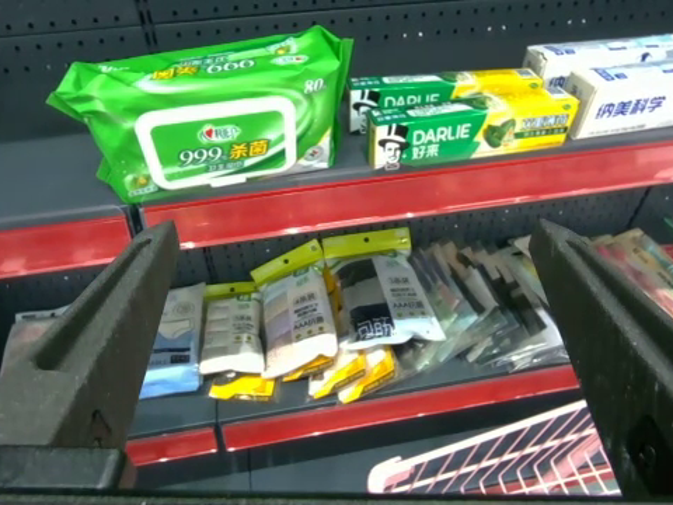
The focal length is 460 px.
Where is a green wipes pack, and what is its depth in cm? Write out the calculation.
Location: (206, 119)
Edges: (91, 135), (339, 98)
Size in pixels = sqrt((339 - 91)^2 + (135 - 98)^2) = 251 px
True size ≈ 18.9 cm
Depth = focal length * true size / size in pixels = 460 * 18.9 / 251 = 34.6 cm
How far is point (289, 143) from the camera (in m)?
0.38
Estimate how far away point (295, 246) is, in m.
0.91
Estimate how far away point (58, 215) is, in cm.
38.6
